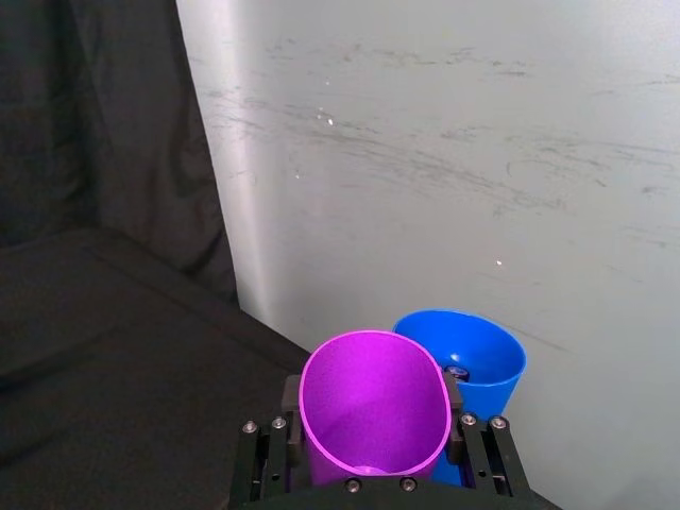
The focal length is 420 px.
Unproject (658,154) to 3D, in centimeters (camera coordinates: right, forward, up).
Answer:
(31.1, 40.4, 9.9)

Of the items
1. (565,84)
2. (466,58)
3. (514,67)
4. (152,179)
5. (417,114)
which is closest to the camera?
(565,84)

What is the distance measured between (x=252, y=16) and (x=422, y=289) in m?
0.557

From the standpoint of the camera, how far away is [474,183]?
548 mm

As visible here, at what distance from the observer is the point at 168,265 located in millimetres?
622

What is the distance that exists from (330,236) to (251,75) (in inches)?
13.28

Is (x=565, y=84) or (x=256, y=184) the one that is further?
(x=256, y=184)

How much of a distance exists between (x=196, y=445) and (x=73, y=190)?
0.558 meters

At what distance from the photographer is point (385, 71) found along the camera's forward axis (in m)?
0.583

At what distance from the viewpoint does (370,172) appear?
26.06 inches

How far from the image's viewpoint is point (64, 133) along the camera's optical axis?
671 mm

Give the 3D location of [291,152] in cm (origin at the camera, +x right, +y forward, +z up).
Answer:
(-8.8, 77.6, 19.2)

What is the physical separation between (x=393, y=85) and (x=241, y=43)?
0.356 metres

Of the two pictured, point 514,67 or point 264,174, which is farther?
point 264,174

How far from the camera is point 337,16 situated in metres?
0.608

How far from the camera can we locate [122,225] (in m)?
0.775

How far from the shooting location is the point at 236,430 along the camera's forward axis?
36.8 cm

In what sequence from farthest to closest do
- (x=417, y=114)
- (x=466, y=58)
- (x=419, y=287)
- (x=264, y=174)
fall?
(x=264, y=174), (x=419, y=287), (x=417, y=114), (x=466, y=58)

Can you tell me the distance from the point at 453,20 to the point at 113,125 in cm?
57.4

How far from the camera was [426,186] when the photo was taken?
0.600m

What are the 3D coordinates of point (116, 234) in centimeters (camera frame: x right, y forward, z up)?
(-38.1, 71.2, 3.7)

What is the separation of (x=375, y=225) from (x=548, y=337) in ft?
0.997

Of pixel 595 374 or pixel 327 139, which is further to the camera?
pixel 327 139
